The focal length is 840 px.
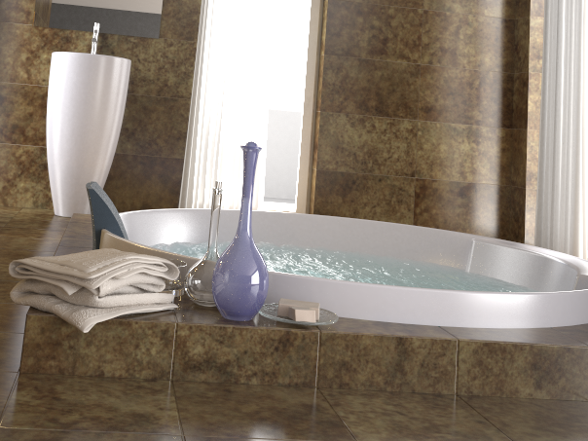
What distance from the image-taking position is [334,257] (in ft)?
11.9

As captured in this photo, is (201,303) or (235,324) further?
(201,303)

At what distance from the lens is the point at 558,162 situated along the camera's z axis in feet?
16.2

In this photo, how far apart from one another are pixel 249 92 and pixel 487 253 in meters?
2.09

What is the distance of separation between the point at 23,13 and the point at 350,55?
2.05 metres

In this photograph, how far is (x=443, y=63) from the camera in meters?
5.45

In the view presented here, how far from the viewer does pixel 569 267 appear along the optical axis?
3.15 metres

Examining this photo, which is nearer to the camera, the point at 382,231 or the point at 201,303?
the point at 201,303

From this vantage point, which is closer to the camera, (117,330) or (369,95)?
(117,330)

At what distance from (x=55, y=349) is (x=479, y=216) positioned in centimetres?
400

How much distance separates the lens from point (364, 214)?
544 centimetres

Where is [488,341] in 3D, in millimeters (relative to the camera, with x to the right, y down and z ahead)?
(456, 268, 2193)

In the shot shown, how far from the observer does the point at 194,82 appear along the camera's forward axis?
16.7 feet

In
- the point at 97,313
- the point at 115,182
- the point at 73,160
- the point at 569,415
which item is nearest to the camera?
the point at 97,313

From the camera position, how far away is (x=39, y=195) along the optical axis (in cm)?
503

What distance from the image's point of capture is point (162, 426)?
175 cm

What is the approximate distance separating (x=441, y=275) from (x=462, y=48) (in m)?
2.43

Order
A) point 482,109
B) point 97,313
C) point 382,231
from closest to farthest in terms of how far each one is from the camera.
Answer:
point 97,313
point 382,231
point 482,109

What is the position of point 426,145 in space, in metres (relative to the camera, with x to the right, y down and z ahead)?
(0.84, -0.47, 5.48)

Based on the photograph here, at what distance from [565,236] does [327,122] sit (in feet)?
4.87

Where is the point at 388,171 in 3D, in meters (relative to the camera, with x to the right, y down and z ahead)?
(0.59, -0.30, 5.45)

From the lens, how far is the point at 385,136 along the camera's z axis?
5421mm

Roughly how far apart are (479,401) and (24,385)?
1.02m
